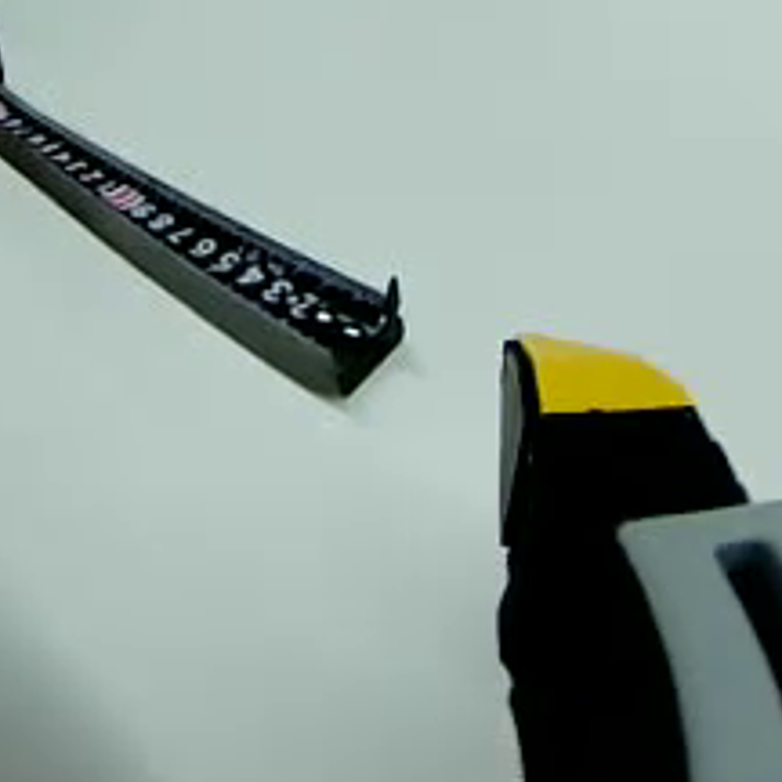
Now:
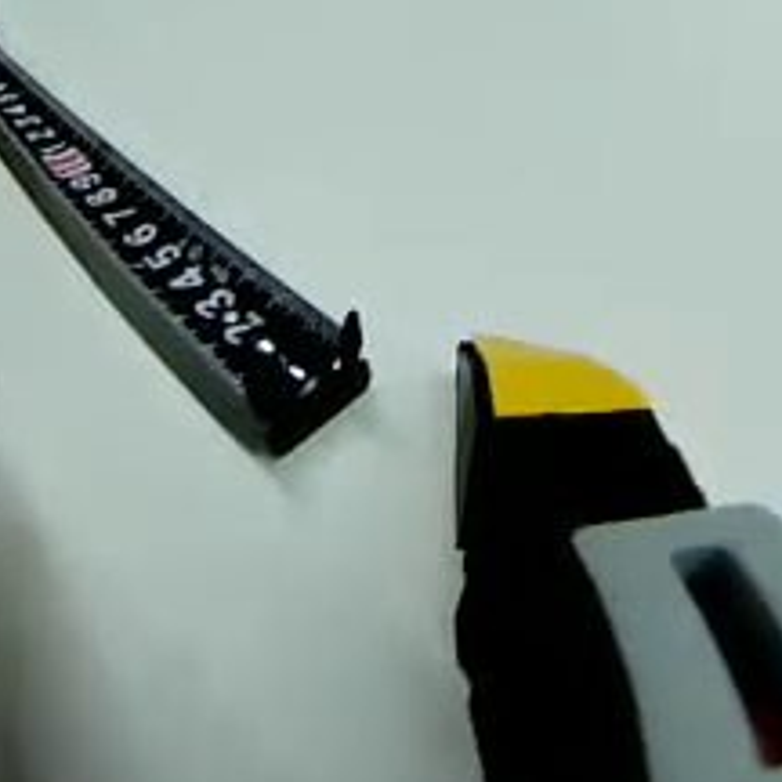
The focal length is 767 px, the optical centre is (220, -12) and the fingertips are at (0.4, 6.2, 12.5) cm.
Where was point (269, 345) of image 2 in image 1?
[326, 316]
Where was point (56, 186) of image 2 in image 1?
[121, 217]
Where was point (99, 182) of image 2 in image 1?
[155, 211]
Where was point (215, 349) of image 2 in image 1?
[288, 323]
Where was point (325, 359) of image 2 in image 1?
[374, 318]
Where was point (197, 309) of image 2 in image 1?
[264, 297]
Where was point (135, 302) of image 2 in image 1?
[213, 300]
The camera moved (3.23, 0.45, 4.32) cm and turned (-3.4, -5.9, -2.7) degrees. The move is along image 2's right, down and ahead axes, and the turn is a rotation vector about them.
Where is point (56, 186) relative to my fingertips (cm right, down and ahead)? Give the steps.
Match in image 1: (121, 217)
Lens distortion: small
Corrected for the turn = (121, 217) rotated by (3.4, 5.9, 2.7) degrees = (192, 164)
Shift in x = 192 - 56 = 136 px
Pixels from centre = 192 - 220 = -28 px
Depth = (focal length × move right - pixels from centre × move ahead) / shift = (767 × 3.23 - (-28) × 4.32) / 136 = (2477.41 - (-120.96)) / 136 = 2598.37 / 136 = 19.1 cm
Right of the camera ≈ -4.3 cm
Down from the camera ≈ 5.1 cm
From the fingertips = (right, down, depth) - fingertips = (-4.3, 5.1, 19.1) - (0.4, 6.2, 12.5) = (-4.7, -1.1, 6.6) cm
Between the fingers? no
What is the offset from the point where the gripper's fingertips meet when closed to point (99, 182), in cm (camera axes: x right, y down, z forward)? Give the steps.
Match in image 1: (155, 211)
Lens distortion: small
Corrected for the turn = (155, 211) rotated by (3.4, 5.9, 2.7) degrees = (225, 160)
Shift in x = 225 - 99 = 126 px
Pixels from centre = 225 - 220 = 5 px
Depth = (focal length × move right - pixels from centre × move ahead) / shift = (767 × 3.23 - 5 × 4.32) / 126 = (2477.41 - 21.6) / 126 = 2455.81 / 126 = 19.5 cm
Right of the camera ≈ -3.2 cm
Down from the camera ≈ 5.1 cm
From the fingertips = (right, down, depth) - fingertips = (-3.2, 5.1, 19.5) - (0.4, 6.2, 12.5) = (-3.6, -1.1, 7.0) cm
Between the fingers? no
